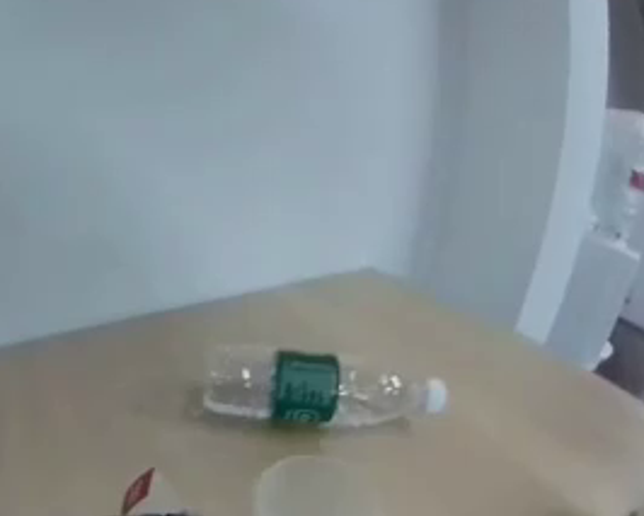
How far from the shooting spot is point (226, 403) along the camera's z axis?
312 millimetres

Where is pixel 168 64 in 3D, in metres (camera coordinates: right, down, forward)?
(-0.183, -0.270, 0.455)

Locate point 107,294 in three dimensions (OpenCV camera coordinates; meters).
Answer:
(-0.299, 0.043, 0.460)

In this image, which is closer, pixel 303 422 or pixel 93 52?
pixel 303 422

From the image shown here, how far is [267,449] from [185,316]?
0.29 m

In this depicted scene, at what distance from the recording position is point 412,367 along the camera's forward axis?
469mm

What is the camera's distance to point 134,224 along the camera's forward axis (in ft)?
1.54

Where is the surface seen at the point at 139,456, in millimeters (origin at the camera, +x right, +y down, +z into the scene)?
(-141, 164, 245)

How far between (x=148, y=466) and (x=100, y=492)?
0.05m

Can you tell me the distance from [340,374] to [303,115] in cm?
45.9

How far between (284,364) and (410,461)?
14.3 centimetres

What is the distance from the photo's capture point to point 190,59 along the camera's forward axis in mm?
475

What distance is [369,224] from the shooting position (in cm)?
82.0

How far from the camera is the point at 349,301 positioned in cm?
64.6

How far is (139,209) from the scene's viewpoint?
18.48 inches

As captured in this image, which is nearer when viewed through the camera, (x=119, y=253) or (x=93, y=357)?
(x=93, y=357)

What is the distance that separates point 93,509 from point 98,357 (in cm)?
22.8

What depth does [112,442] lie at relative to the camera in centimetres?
25.0

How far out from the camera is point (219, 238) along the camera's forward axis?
573 mm

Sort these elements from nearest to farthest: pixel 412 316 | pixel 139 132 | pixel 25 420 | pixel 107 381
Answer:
pixel 25 420
pixel 107 381
pixel 139 132
pixel 412 316

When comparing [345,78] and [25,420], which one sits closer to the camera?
[25,420]

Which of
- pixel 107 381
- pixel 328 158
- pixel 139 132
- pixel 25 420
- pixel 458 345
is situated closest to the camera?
pixel 25 420

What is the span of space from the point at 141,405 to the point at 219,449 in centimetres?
9.7
